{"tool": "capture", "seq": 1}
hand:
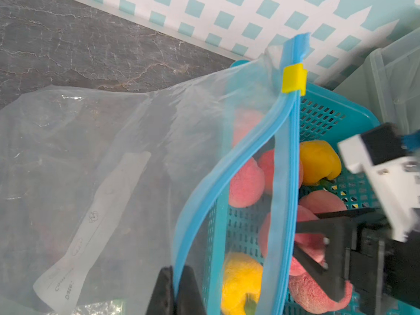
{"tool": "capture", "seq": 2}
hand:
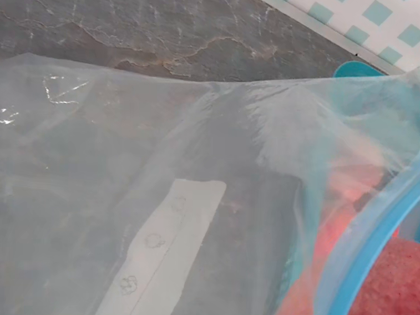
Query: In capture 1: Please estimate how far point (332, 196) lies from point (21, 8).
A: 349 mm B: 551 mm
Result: B
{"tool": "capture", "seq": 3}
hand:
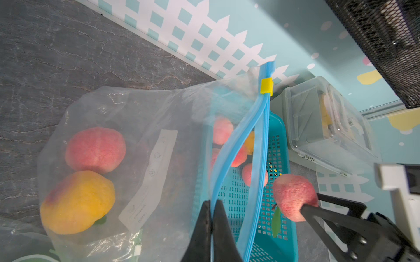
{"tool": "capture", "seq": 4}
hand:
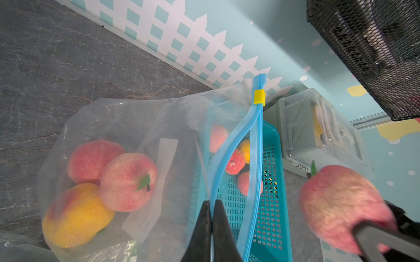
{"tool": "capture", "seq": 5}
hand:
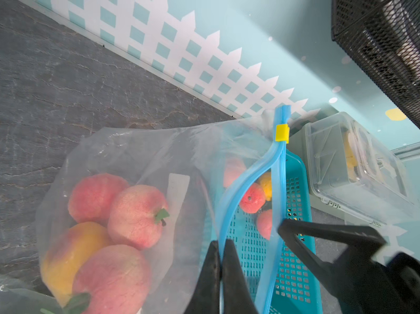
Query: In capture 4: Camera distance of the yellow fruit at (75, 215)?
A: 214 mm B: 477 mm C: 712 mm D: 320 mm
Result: A
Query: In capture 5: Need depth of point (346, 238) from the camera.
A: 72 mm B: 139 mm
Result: B
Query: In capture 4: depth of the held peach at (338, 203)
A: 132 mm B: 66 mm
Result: A
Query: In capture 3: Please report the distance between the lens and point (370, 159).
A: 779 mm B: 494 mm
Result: B
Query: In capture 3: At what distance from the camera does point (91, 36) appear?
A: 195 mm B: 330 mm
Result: B
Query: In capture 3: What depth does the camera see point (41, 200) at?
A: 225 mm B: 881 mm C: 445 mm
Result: A
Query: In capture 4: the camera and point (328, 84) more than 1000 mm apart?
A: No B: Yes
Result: A
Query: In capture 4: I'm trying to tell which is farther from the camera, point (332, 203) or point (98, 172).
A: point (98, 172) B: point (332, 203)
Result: A
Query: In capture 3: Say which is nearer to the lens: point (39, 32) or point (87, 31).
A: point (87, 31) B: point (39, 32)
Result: B
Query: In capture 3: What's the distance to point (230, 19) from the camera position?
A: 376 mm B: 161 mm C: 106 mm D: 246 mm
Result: A
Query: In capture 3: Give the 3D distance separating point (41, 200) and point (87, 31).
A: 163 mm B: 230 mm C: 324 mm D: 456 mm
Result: C
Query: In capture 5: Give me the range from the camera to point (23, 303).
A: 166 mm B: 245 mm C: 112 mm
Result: B
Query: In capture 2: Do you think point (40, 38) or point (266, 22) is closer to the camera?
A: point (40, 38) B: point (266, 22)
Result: A
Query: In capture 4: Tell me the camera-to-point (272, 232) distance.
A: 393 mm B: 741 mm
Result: A
